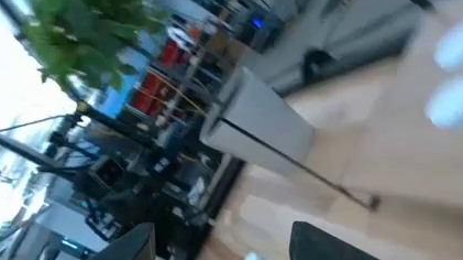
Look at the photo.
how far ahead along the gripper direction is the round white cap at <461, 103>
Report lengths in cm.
7.8
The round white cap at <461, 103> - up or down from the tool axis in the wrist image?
up
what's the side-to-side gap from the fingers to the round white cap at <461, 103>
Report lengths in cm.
12.0 to the right
